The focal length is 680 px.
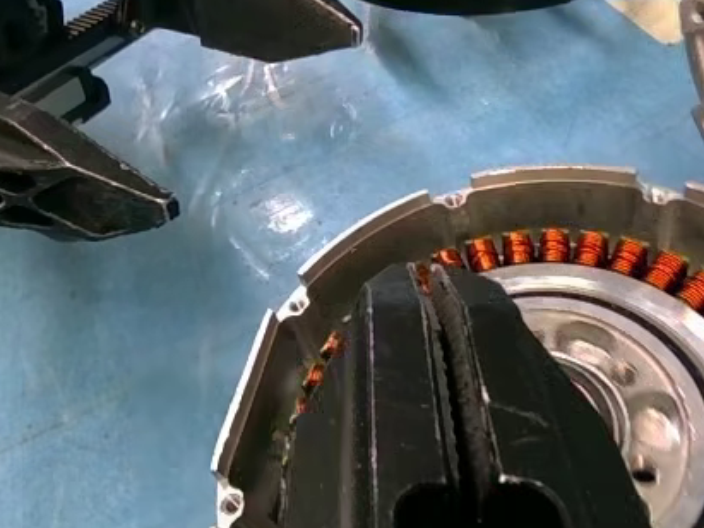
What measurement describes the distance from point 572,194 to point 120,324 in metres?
0.11

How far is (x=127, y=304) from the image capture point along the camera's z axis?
176mm

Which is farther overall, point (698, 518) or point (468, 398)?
point (698, 518)

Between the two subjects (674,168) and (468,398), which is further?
(674,168)

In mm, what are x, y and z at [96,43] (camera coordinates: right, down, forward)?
(-71, -61, 182)

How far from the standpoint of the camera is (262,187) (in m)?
0.19

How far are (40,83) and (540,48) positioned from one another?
0.458ft

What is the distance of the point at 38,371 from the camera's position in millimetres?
170

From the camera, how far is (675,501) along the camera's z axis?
0.09m

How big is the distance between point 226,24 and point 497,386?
142 mm

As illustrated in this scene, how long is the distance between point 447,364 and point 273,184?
0.411 ft

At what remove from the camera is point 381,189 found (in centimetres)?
18.0

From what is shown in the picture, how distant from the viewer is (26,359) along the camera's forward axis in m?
0.17

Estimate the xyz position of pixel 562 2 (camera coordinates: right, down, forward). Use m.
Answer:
(0.061, -0.076, 0.191)

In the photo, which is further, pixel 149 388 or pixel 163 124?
pixel 163 124

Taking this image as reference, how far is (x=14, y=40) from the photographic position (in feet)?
0.54

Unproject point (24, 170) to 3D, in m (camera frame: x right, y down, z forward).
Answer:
(-0.053, -0.015, 0.108)

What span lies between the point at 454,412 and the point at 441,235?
0.06m

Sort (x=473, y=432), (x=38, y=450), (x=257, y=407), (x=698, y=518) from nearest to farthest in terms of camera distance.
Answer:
(x=473, y=432)
(x=698, y=518)
(x=257, y=407)
(x=38, y=450)

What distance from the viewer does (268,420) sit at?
11.4 centimetres

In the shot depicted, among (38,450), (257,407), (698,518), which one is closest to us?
(698,518)

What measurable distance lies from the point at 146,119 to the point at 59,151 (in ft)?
0.39

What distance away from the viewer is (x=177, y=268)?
179 mm
